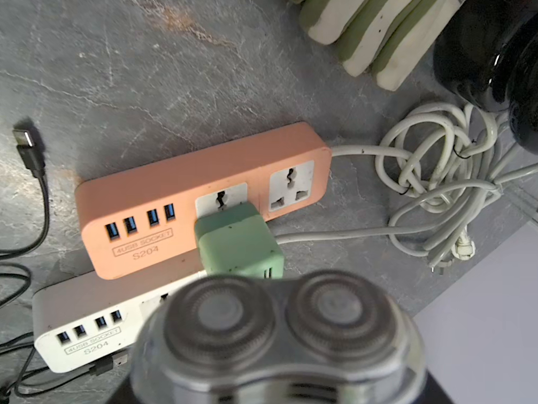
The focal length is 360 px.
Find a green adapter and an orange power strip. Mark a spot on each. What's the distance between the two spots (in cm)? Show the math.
Green adapter: pixel (239, 250), depth ≈ 20.2 cm
Orange power strip: pixel (140, 207), depth ≈ 19.4 cm
Offset in the image plane ≈ 5.8 cm
Depth offset = 20.2 - 19.4 = 0.8 cm
Straight-line distance = √(offset in the image plane² + depth offset²) = √(5.8² + 0.8²) = 5.9 cm
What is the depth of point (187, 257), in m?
0.255
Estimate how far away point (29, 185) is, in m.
0.190
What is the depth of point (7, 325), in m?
0.234
